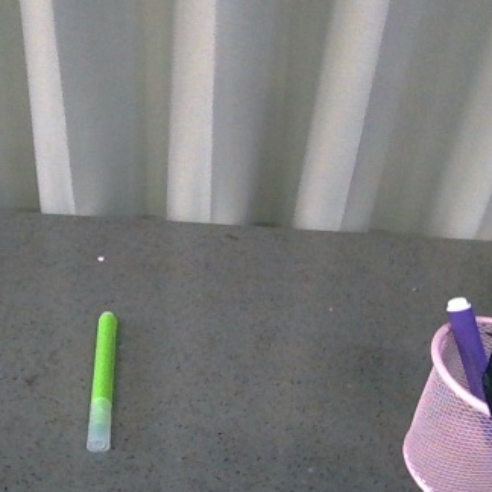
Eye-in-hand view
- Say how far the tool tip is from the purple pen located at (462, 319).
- 32.4 centimetres
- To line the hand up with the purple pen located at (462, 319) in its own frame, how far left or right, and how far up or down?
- right: 16.8 centimetres; down: 16.8 centimetres
